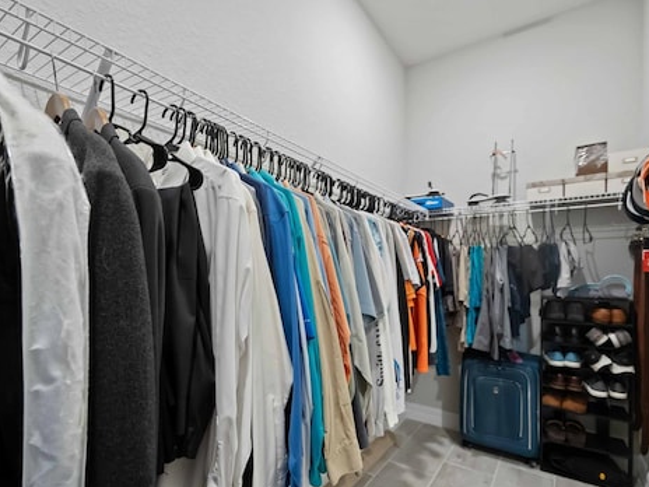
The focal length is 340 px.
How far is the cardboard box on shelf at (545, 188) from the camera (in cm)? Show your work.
Opposite edges: (525, 193), (564, 188)
Actual size: about 24.6 cm
Size in the image = sqrt((564 - 525)^2 + (193 - 188)^2) = 39 px
Depth = focal length * actual size / size in the image = 340 * 24.6 / 39 = 214.5 cm
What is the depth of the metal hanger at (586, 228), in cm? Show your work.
Opposite edges: (586, 208), (588, 243)
Actual size: about 24.3 cm
Size in the image = sqrt((588 - 586)^2 + (243 - 208)^2) = 35 px
Depth = focal length * actual size / size in the image = 340 * 24.3 / 35 = 236.1 cm
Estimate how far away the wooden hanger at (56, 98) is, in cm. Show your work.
Opposite edges: (55, 56), (49, 117)
Actual size: about 12.9 cm
Size in the image = sqrt((55 - 49)^2 + (117 - 56)^2) = 61 px
Depth = focal length * actual size / size in the image = 340 * 12.9 / 61 = 71.9 cm
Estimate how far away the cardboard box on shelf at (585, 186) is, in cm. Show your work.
Opposite edges: (564, 188), (606, 185)
Actual size: about 25.9 cm
Size in the image = sqrt((606 - 564)^2 + (188 - 185)^2) = 42 px
Depth = focal length * actual size / size in the image = 340 * 25.9 / 42 = 209.7 cm
